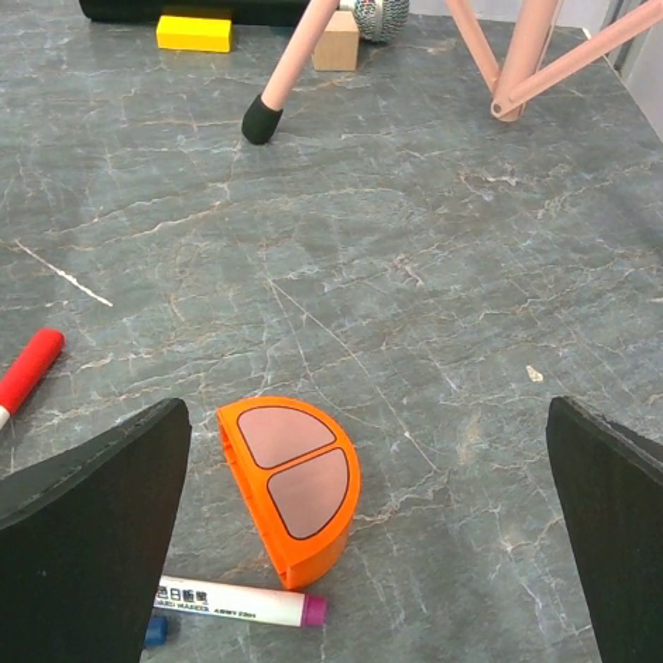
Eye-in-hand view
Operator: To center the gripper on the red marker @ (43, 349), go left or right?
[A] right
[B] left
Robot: B
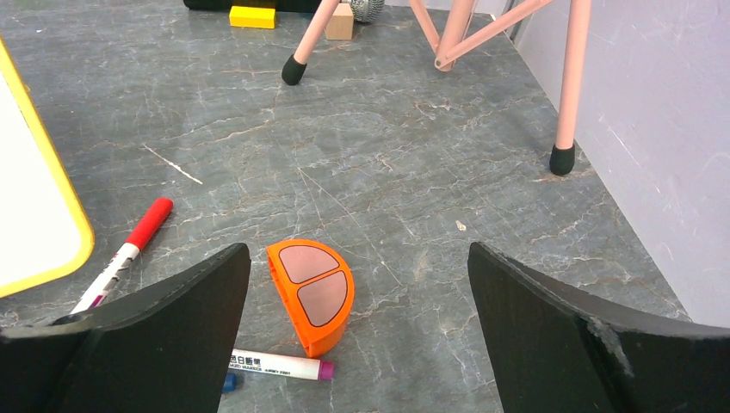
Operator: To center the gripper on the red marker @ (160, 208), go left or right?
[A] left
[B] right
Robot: A
